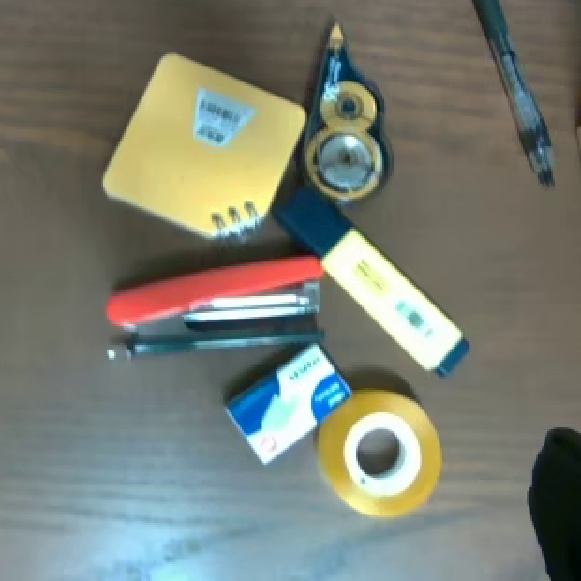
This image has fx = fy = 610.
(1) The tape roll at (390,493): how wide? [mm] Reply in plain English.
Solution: Somewhere near 58 mm.
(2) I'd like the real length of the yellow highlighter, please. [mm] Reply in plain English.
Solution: Looks like 112 mm.
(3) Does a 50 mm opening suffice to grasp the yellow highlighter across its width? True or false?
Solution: true
